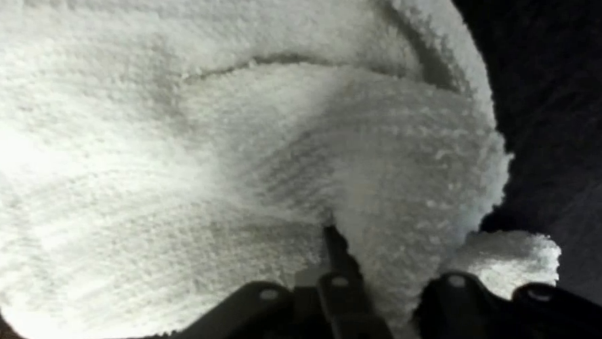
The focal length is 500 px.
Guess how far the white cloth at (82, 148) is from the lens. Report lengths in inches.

The depth is 6.1 inches.

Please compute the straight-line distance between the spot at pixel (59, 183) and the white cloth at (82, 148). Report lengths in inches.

The distance is about 0.7 inches.

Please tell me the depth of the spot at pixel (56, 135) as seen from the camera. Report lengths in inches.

6.0 inches from the camera.

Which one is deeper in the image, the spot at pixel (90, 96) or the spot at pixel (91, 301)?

The spot at pixel (91, 301) is farther.

